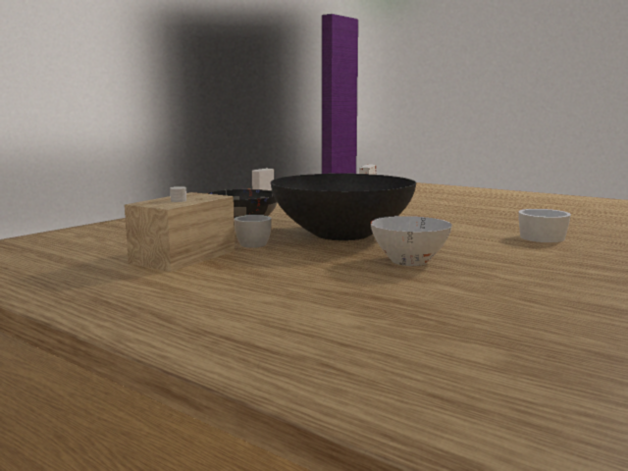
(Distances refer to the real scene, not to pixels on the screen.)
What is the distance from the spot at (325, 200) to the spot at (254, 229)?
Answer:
4.2 inches
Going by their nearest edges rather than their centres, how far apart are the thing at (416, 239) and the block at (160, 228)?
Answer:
7.4 inches
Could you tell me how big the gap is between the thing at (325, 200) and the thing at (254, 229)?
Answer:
1.0 inches
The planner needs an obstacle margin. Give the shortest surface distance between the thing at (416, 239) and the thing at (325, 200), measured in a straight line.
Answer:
1.1 inches
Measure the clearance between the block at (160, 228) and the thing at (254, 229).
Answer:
0.7 inches
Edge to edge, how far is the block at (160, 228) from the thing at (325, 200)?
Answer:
3.0 inches
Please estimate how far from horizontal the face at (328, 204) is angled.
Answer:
69°
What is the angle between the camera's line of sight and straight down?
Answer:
78°
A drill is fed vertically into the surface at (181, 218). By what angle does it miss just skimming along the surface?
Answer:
0°
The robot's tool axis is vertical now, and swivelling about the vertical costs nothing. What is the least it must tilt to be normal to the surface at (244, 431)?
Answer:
90°
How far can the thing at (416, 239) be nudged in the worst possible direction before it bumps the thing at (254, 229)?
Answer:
6.0 inches
